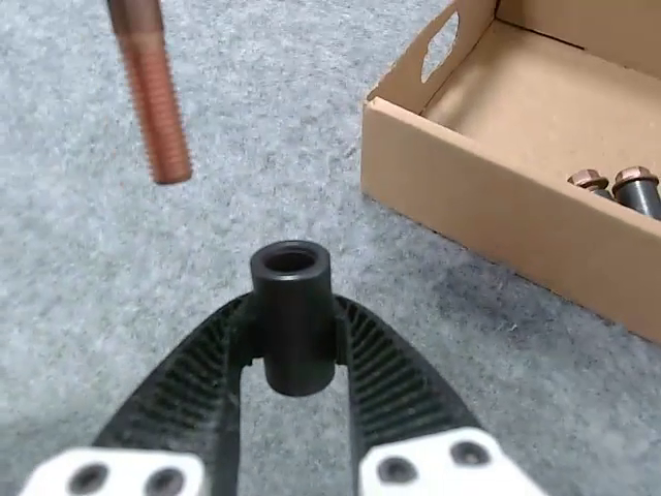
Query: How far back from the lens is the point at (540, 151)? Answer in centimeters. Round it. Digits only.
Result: 25
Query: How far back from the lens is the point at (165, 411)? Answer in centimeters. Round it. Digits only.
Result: 9
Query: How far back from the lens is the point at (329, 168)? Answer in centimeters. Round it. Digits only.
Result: 25
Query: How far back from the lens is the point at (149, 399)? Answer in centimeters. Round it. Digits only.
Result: 9
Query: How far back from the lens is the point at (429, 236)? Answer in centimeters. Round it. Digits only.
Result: 23
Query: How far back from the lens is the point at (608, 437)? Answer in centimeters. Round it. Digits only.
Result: 18
